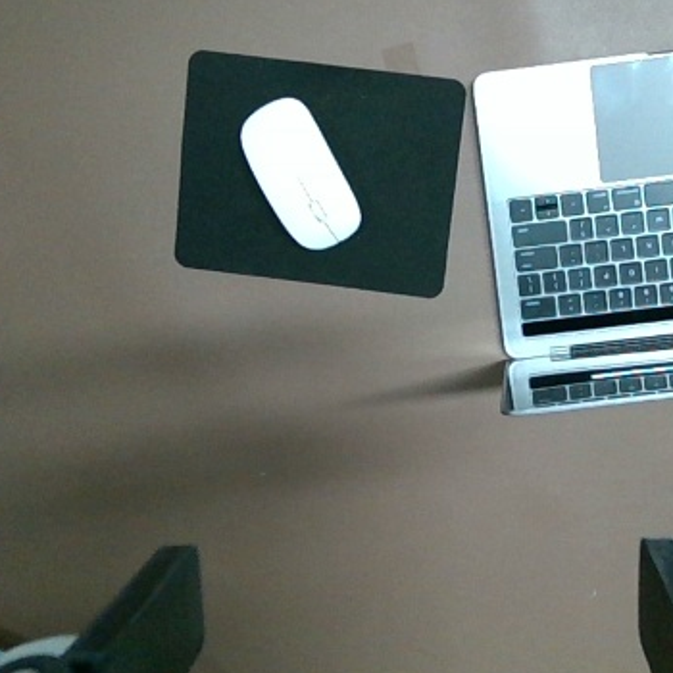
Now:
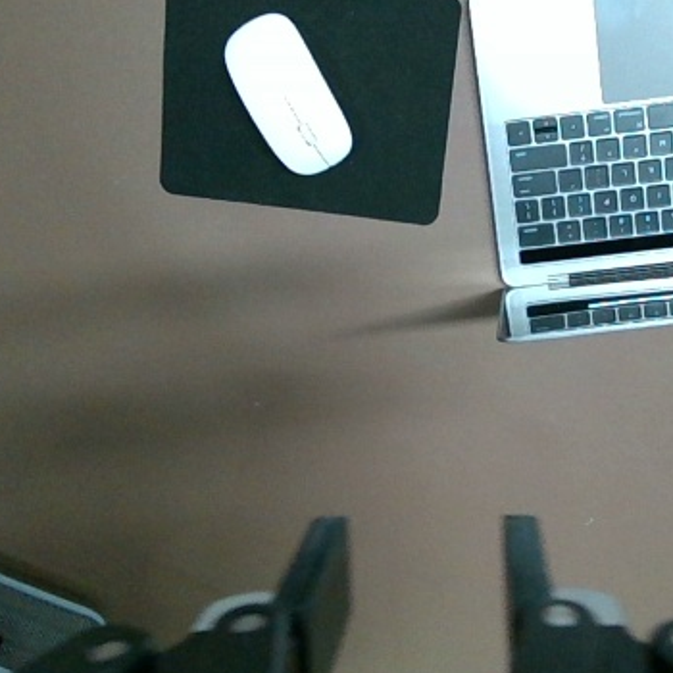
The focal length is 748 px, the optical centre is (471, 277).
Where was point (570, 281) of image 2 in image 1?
[571, 353]
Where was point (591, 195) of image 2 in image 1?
[591, 269]
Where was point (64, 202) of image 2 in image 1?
[81, 275]
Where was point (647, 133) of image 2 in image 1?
[644, 210]
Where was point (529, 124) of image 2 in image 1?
[531, 201]
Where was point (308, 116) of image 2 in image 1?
[319, 194]
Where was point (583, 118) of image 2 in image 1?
[582, 196]
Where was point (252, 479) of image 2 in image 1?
[256, 551]
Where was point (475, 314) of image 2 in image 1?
[478, 385]
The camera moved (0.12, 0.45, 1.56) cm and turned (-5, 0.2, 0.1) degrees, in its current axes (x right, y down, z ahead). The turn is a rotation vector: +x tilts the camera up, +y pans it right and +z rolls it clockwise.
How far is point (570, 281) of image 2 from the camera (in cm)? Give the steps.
In image 1: (571, 353)
Lens distortion: small
Without the rotation = (571, 353) rotated by (5, -0.2, -0.1) degrees = (568, 287)
Shift in y = 287 - 281 = 6 px, too small to triangulate
Estimated depth: about 54.8 cm
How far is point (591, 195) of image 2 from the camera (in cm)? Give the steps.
In image 1: (591, 269)
Lens distortion: small
Without the rotation = (591, 269) rotated by (5, -0.2, -0.1) degrees = (589, 203)
Shift in y = 203 - 195 = 8 px, too small to triangulate
Estimated depth: about 53.4 cm
